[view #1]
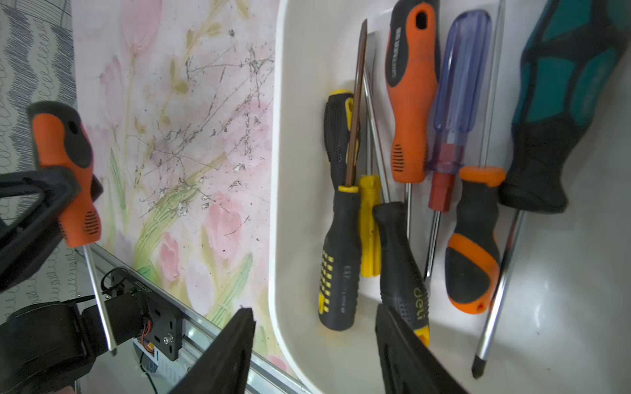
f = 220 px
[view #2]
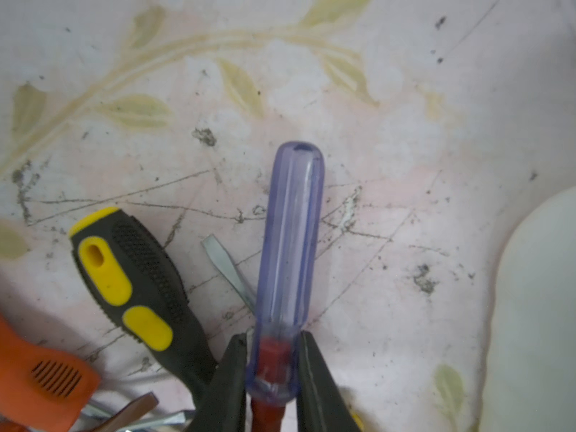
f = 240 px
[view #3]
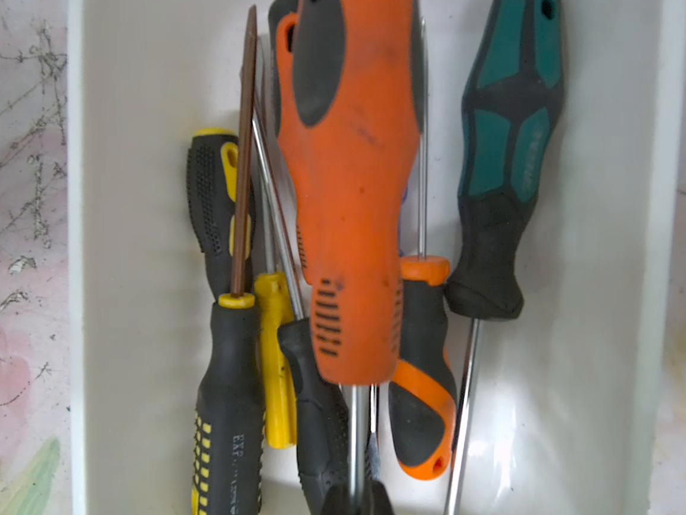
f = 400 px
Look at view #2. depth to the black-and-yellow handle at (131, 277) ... 78 millimetres.
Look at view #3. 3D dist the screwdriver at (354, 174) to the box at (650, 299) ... 78 millimetres.
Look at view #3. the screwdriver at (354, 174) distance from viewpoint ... 73 millimetres.
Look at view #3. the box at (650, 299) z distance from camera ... 93 millimetres.
